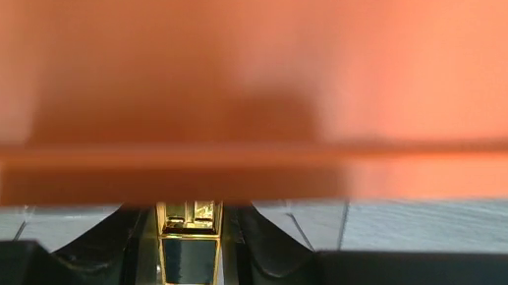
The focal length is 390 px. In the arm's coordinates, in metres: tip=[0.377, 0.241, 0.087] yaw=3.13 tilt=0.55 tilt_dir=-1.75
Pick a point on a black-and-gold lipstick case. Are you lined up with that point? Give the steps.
Black-and-gold lipstick case: pixel (190, 259)
Going straight down, the gripper lands at: (191, 189)
Error right in the picture ≈ -0.002 m
Error up in the picture ≈ -0.017 m
Picture right, in the arm's axes = (cos(yaw), sin(yaw)) = (cos(3.13), sin(3.13)) = (-1.000, 0.012)
Picture up, in the arm's axes = (-sin(yaw), cos(yaw)) = (-0.012, -1.000)
Move = error right × picture right + error up × picture up = -0.002 × (-1.000, 0.012) + (-0.017) × (-0.012, -1.000) = (0.002, 0.017) m
New position = tip + move = (0.377, 0.241) + (0.002, 0.017) = (0.379, 0.258) m
Distance to move = √(0.002² + 0.017²) = 0.017 m
Lined up (within 0.02 m)? 0.017 < 0.02, so yes
